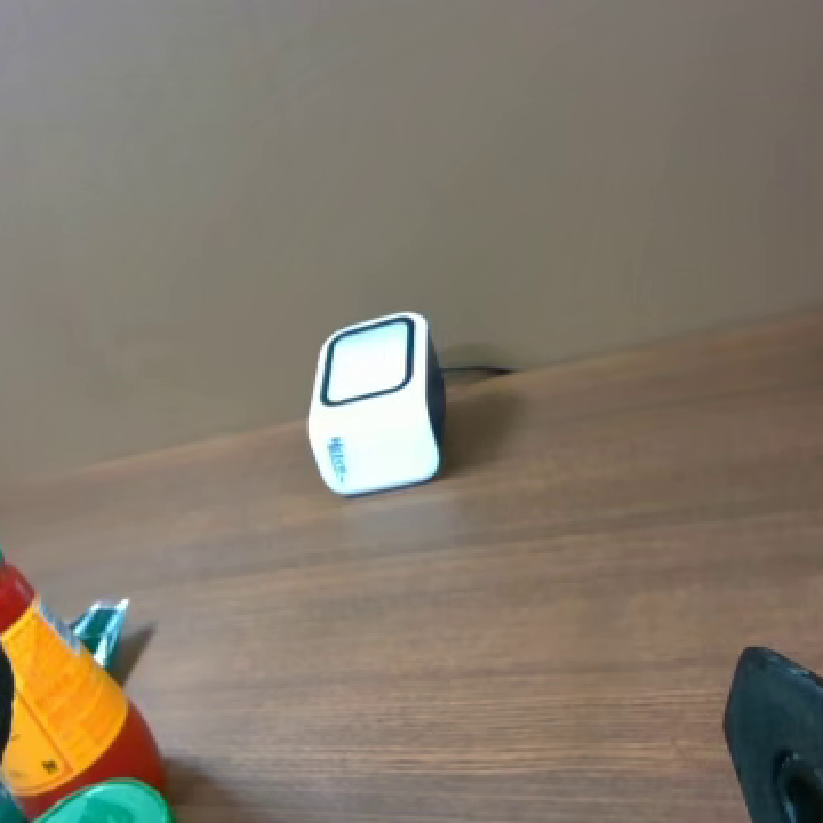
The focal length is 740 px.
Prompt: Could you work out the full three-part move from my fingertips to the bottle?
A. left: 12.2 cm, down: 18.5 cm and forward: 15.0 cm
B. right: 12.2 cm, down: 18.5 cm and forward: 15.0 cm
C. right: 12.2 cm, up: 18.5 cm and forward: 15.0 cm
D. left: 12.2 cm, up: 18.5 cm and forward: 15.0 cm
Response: A.

